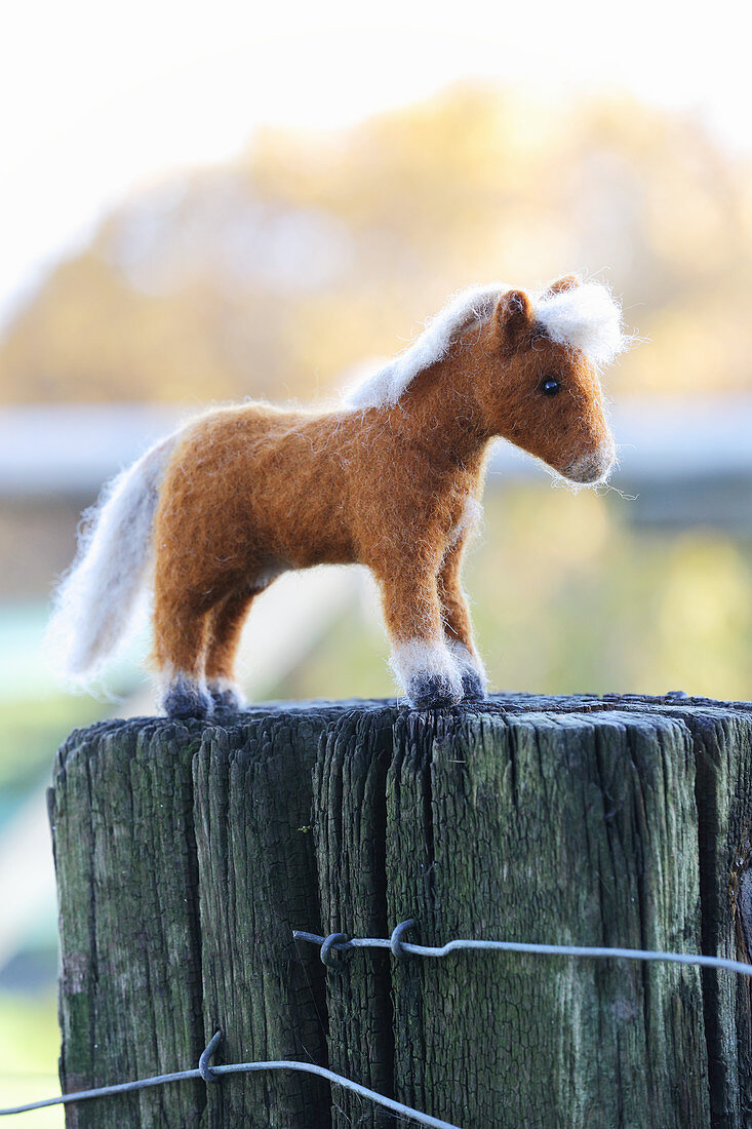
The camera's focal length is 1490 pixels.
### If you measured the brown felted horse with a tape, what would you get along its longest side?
15.0 centimeters.

